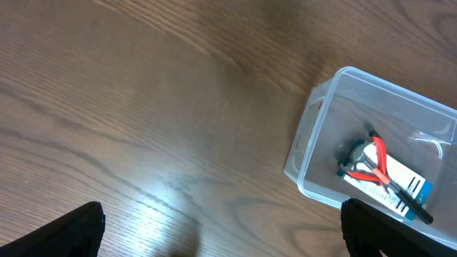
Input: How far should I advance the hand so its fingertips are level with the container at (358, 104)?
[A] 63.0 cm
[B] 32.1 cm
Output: [B] 32.1 cm
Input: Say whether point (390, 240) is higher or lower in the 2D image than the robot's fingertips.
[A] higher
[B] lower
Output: [B] lower
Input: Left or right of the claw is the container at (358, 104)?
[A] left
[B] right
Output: [B] right
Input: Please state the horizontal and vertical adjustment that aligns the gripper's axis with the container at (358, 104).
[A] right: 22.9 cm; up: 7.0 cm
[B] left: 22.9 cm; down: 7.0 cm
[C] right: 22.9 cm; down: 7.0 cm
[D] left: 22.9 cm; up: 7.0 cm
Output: [C] right: 22.9 cm; down: 7.0 cm
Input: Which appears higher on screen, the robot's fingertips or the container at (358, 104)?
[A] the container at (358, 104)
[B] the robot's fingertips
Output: [A] the container at (358, 104)
